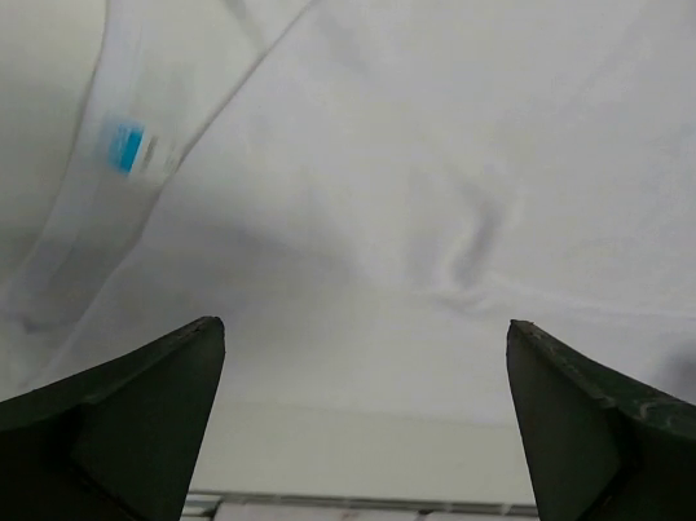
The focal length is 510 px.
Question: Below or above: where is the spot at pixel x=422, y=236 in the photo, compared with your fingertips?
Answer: Above.

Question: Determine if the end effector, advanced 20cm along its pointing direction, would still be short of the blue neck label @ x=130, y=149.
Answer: No.

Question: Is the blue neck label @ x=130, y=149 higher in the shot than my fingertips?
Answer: Yes.

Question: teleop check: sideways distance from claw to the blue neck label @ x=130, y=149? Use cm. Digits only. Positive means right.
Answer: -10.0

